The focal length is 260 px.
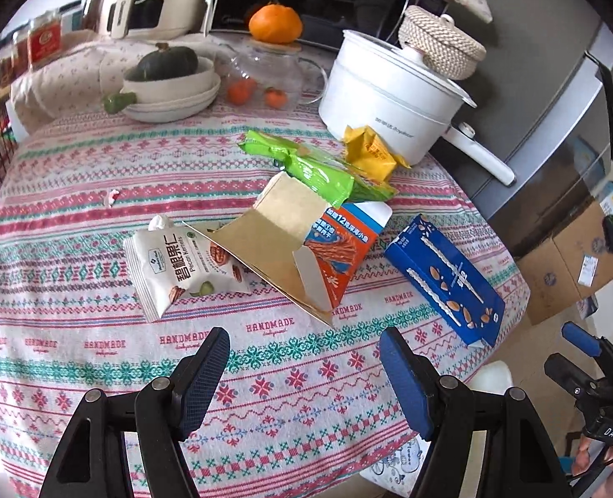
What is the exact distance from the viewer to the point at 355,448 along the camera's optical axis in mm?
162

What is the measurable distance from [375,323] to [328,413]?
10.0 centimetres

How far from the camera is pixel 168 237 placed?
0.591 ft

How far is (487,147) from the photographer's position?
0.483 metres

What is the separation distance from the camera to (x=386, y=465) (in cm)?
30.2

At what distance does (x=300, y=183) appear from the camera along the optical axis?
274mm

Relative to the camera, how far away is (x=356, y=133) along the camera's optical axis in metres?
0.330

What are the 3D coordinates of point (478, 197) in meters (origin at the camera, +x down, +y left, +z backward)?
(-0.138, -0.434, -0.533)

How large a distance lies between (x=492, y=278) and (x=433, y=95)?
0.985 feet

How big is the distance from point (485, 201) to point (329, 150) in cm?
43.0

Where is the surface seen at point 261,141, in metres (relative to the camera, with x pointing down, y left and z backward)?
(-0.097, 0.040, -0.215)

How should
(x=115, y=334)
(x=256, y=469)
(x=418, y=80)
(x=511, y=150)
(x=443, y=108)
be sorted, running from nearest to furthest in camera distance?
(x=256, y=469) < (x=115, y=334) < (x=418, y=80) < (x=443, y=108) < (x=511, y=150)

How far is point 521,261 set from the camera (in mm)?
927

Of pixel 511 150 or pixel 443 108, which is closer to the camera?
pixel 443 108

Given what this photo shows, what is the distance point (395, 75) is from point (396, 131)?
0.090 m

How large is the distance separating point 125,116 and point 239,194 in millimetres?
278

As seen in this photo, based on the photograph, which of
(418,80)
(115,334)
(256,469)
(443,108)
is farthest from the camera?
(443,108)

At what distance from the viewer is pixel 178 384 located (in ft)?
0.222

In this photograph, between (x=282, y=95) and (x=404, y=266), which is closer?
(x=404, y=266)

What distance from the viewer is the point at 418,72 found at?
0.257m

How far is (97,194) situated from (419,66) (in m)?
0.482

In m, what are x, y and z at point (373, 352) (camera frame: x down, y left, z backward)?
(0.096, -0.063, -0.220)

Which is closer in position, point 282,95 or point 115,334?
point 115,334
